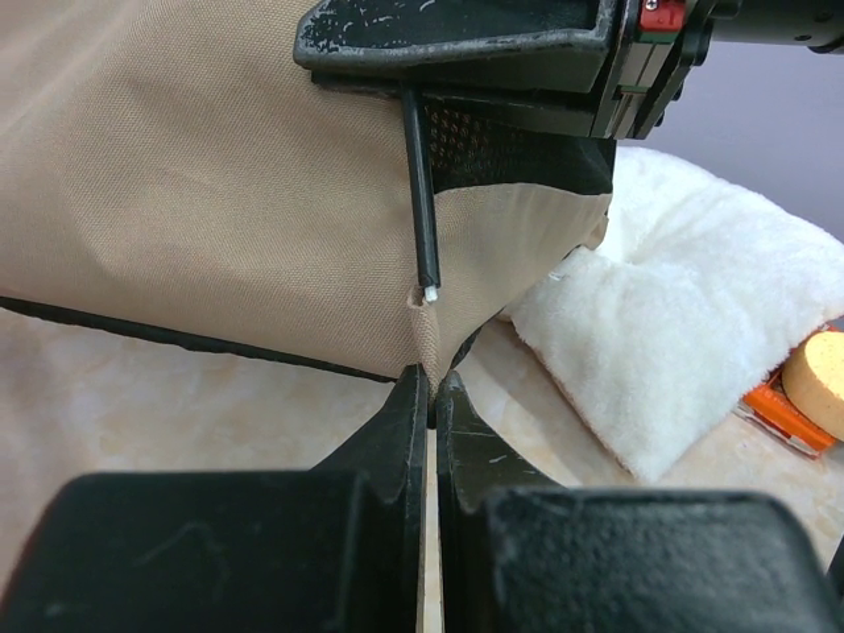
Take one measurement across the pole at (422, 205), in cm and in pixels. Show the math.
True size ≈ 5.8 cm
Edges: (412, 88), (432, 302)
Size in the image = √((432 − 412)² + (302 − 88)²) = 215 px
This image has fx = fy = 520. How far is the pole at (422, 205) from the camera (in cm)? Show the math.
Distance = focal length × true size / size in the image = 520 × 5.8 / 215 = 14.0 cm
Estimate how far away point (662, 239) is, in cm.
54.3
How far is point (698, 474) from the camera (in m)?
0.44
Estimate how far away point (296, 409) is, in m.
0.44
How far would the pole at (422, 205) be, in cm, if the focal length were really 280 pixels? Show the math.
Distance = focal length × true size / size in the image = 280 × 5.8 / 215 = 7.6 cm
